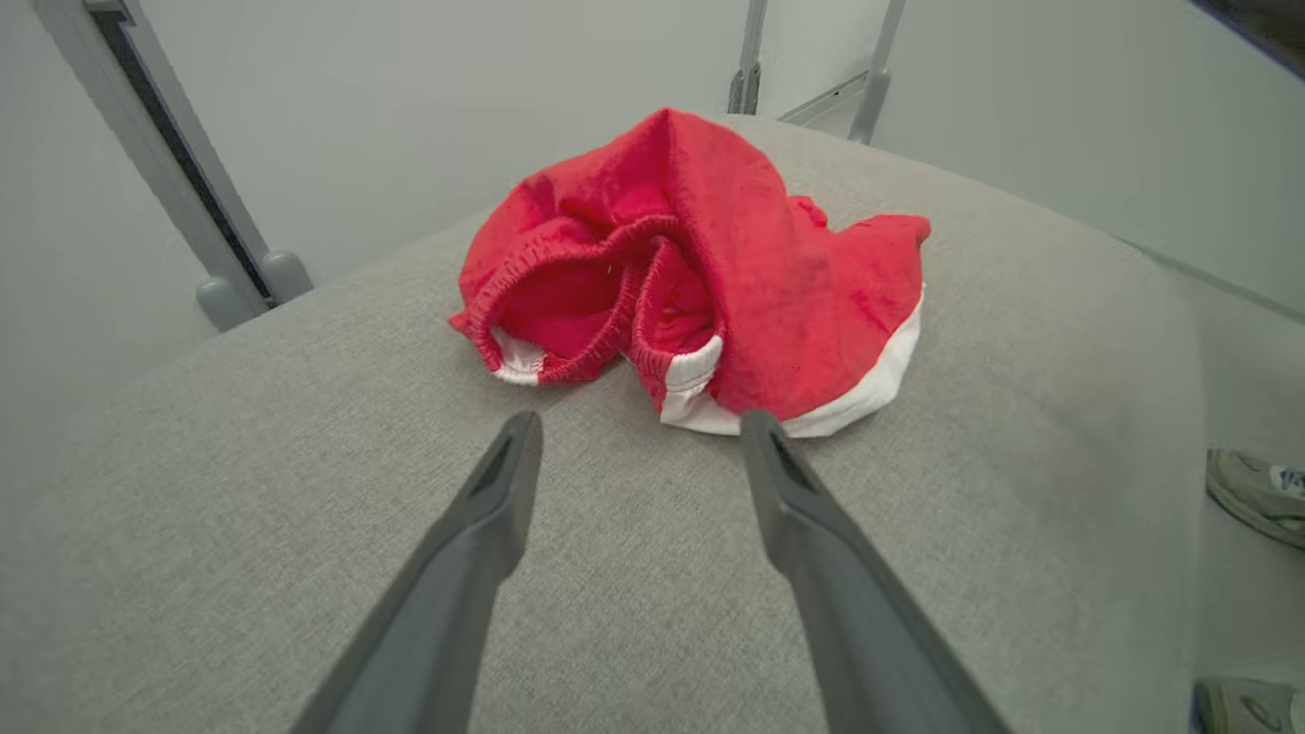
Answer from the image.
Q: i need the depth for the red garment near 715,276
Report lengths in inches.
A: 7.5 in
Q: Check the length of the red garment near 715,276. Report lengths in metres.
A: 0.224 m
